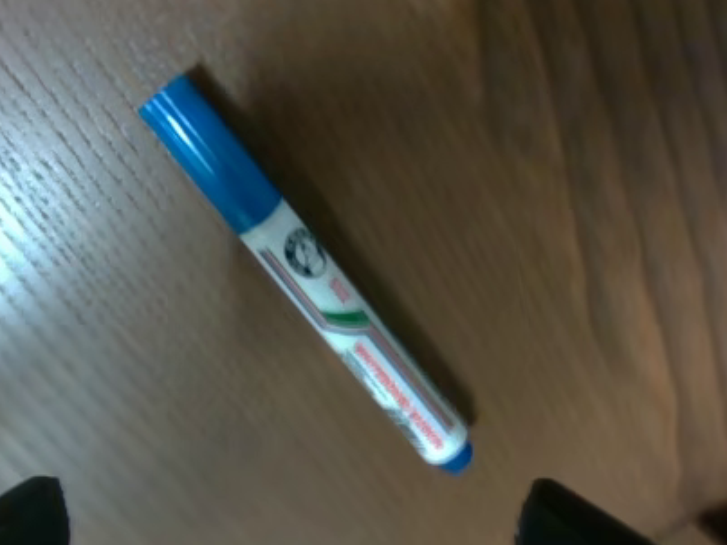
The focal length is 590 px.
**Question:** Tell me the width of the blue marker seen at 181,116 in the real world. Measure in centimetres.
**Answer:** 1.4 centimetres

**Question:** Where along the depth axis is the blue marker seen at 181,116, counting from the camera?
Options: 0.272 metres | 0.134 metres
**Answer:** 0.134 metres

